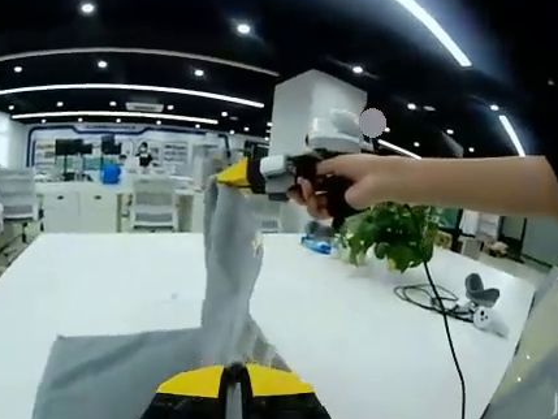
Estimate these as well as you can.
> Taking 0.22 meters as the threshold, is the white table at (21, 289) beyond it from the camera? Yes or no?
Yes
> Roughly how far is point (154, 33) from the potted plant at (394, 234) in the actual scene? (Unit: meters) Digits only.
3.72
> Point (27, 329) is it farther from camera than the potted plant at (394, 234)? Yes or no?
No
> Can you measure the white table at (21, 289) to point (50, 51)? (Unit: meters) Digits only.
4.25
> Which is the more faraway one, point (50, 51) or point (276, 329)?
point (50, 51)
